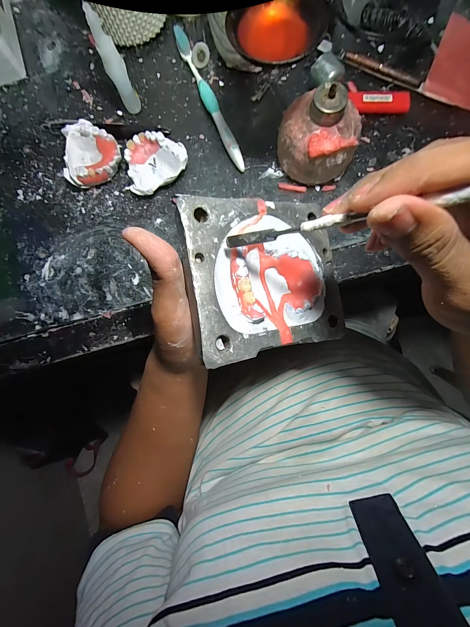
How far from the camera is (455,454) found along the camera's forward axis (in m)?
0.202

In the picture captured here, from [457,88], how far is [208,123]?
26.4 centimetres

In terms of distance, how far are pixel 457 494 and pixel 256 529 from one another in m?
0.137

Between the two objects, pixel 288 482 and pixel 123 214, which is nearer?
pixel 288 482

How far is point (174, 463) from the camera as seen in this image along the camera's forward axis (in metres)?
0.295

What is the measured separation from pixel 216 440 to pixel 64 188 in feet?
1.070

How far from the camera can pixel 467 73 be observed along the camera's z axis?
0.284 meters

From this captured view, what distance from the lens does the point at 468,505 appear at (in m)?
0.169

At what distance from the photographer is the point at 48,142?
0.305 m

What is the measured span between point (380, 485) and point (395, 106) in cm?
36.3

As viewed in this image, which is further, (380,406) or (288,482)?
(380,406)

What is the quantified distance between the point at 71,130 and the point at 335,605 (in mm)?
438

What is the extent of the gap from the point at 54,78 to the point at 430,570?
0.551 metres

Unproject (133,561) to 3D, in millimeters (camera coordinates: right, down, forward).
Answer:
(-91, 223, 241)

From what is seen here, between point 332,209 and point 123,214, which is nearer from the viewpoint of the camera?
point 332,209

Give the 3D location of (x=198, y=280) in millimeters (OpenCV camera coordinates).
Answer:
(-24, -22, 176)

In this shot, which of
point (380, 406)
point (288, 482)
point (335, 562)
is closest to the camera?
point (335, 562)

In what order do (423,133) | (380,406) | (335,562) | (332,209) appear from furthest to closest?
1. (423,133)
2. (380,406)
3. (335,562)
4. (332,209)

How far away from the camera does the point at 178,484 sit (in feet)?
1.007

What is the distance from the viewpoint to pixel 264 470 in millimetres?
244

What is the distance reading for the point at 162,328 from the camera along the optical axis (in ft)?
0.622

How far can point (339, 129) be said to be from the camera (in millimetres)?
238

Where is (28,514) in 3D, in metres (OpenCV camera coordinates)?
(-0.606, 0.588, 0.786)
